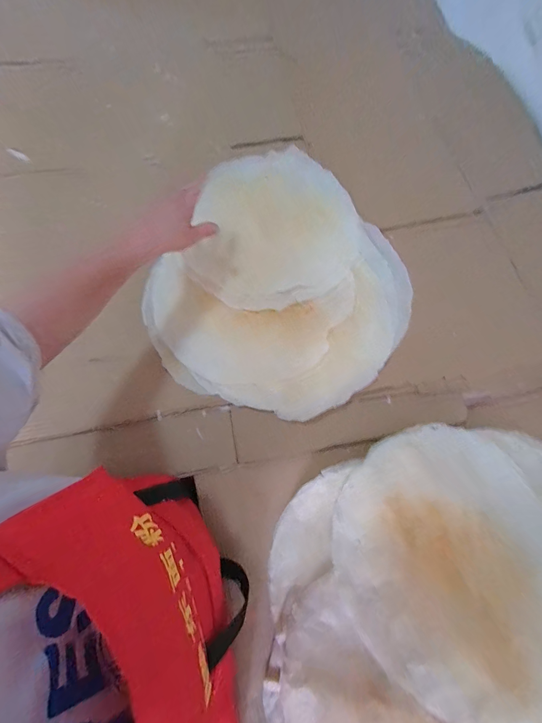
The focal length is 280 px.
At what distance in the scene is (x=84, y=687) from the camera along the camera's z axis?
17.7 centimetres

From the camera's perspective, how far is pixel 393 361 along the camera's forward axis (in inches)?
19.72

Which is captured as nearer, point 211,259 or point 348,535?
point 348,535

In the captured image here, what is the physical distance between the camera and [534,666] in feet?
1.196

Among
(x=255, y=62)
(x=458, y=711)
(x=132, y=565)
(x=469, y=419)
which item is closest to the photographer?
(x=132, y=565)

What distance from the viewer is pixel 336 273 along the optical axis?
49.9cm

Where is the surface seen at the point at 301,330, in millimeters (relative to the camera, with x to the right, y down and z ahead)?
(52, -54, 487)

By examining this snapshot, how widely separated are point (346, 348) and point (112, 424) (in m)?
0.402

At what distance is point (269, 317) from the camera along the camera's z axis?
0.495m

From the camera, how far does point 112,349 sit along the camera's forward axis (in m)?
0.486

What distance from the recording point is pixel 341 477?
45.6 centimetres

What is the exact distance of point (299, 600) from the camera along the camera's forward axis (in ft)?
1.394

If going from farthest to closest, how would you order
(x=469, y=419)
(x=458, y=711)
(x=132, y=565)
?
(x=469, y=419), (x=458, y=711), (x=132, y=565)

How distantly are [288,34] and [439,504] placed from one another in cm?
142.9

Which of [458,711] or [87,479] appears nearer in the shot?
[87,479]

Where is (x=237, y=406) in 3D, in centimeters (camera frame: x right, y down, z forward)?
(-5.7, 7.6, 47.9)

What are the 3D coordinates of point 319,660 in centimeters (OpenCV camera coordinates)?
(6.6, 41.1, 39.2)

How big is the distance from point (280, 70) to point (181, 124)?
0.318 m

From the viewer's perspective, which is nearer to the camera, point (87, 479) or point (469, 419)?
point (87, 479)

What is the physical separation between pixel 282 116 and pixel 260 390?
94.5 cm

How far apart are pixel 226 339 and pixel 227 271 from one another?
0.121m

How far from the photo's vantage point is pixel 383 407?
1.607 feet

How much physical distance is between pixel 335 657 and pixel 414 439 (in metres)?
0.322
